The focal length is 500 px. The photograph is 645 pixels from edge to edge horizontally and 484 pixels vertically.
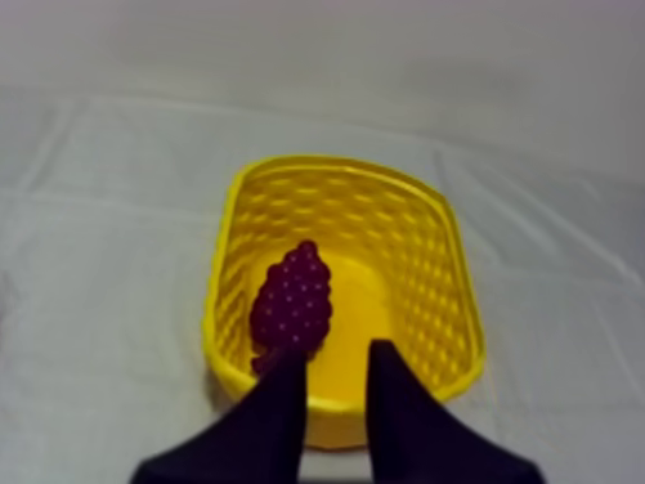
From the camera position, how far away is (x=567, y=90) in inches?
22.20

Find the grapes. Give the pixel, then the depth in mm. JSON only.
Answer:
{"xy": [294, 308], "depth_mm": 362}

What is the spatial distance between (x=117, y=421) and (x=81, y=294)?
0.121m

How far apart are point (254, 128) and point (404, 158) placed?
0.182 metres

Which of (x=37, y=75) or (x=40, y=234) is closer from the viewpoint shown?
(x=40, y=234)

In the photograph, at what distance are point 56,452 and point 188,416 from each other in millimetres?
106

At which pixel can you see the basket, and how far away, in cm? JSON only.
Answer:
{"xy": [425, 245], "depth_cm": 40.7}

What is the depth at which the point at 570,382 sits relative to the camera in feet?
1.360

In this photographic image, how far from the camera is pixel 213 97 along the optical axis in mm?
581

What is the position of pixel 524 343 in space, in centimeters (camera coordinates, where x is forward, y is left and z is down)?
(43.7, -18.9, 9.6)

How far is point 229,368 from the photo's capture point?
0.259 meters

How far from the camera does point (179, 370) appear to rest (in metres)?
0.366

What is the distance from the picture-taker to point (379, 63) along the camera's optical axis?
553 mm

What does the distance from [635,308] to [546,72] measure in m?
0.305

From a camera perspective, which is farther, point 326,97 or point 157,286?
point 326,97

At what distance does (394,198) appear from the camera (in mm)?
414

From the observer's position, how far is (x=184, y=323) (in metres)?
0.394

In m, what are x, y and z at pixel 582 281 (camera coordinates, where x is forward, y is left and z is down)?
(0.506, -0.290, 0.044)
